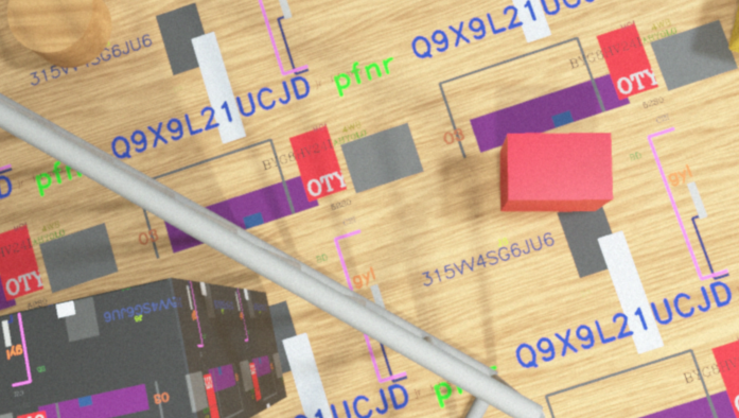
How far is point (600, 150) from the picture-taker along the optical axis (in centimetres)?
48.1

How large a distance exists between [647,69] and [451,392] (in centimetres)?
23.9

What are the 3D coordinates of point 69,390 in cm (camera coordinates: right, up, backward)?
(-11.9, -7.2, -33.3)

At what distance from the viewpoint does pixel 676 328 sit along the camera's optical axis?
517mm

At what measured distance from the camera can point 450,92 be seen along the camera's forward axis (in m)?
0.55

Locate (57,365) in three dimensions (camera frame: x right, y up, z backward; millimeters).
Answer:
(-124, -62, -334)

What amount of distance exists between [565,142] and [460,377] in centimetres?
21.1

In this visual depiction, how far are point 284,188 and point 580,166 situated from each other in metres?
0.19

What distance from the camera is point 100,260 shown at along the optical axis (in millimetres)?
547

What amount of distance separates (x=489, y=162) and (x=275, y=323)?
0.17 metres

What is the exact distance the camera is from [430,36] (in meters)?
0.55

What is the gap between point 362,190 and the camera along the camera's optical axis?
1.775 ft

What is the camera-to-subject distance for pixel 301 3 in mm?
560

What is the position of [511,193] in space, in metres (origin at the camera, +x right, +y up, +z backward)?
(0.081, 0.009, -0.481)

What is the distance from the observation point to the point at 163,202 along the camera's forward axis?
1.089 feet

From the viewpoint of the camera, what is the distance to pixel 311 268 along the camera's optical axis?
1.732ft

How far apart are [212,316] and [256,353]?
3.24 inches
